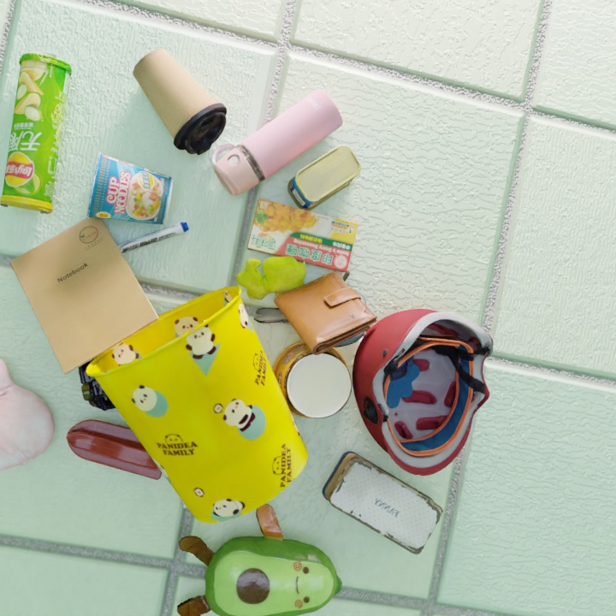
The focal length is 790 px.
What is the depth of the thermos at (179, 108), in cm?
113.6
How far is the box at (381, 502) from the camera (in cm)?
118.9
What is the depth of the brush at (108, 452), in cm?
113.0
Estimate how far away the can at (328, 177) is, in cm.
116.2
